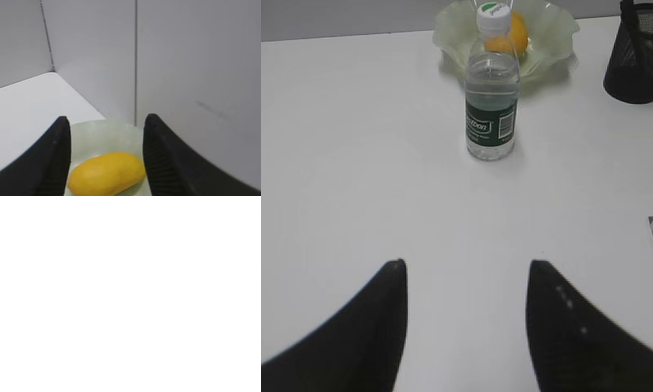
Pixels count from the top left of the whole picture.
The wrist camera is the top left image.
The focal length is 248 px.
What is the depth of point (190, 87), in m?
0.308
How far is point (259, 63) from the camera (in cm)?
22.5
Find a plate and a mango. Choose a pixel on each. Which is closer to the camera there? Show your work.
Plate: at (99, 135), depth ≈ 46.6 cm
Mango: at (105, 176), depth ≈ 36.7 cm
Comparison: 36.7 < 46.6
Answer: mango
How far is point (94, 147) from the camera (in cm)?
46.6
